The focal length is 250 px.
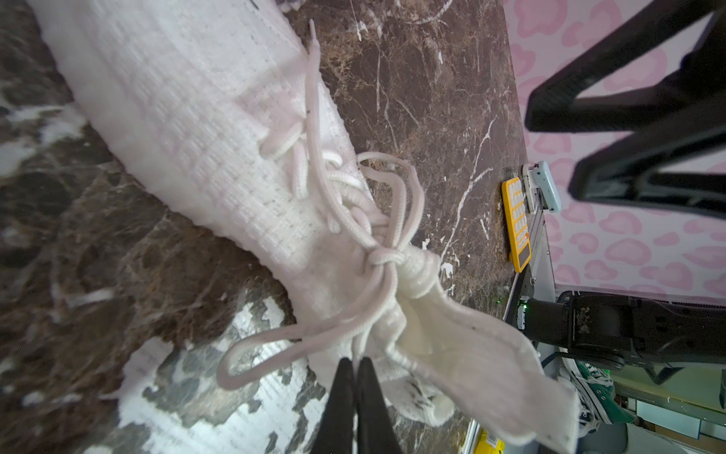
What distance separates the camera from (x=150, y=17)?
7.6 cm

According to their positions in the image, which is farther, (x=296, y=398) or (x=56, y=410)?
(x=296, y=398)

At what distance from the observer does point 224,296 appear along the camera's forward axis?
118mm

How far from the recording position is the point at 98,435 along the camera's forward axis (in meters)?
0.089

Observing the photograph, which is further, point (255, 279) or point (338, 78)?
point (338, 78)

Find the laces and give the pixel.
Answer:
[299, 333]

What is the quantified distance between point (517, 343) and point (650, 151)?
0.080m

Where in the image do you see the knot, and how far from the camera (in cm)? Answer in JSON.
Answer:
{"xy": [387, 257], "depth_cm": 9.1}

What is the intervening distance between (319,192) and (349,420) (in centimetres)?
6.7

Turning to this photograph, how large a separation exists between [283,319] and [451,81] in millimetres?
291

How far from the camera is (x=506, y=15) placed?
48.3cm

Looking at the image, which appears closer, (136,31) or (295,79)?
(136,31)

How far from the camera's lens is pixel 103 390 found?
0.295ft

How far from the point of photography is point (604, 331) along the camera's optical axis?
0.326 meters

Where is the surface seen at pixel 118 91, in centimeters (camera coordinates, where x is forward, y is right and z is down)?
(7.7, -7.1, -3.9)

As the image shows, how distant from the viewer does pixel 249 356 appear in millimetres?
126

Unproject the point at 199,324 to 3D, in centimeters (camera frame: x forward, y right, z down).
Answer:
(11.1, -6.7, 4.0)

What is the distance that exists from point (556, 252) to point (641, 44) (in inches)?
29.89

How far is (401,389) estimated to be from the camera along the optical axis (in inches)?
4.73
